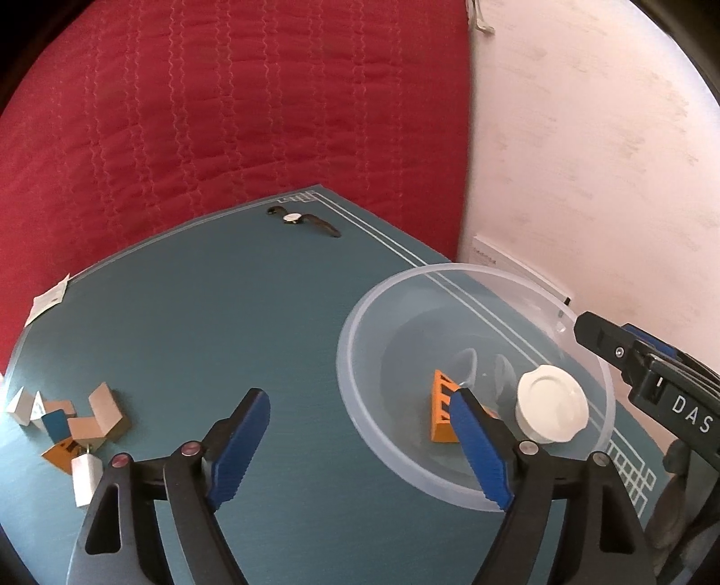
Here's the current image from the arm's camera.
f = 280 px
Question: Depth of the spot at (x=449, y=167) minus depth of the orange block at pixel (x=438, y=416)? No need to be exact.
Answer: 0.58 metres

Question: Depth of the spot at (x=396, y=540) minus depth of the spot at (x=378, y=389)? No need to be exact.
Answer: -0.07 metres

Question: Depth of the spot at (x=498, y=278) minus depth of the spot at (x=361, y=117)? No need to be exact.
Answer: -0.27 metres

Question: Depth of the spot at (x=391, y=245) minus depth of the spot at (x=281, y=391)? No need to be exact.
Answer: 0.17 metres

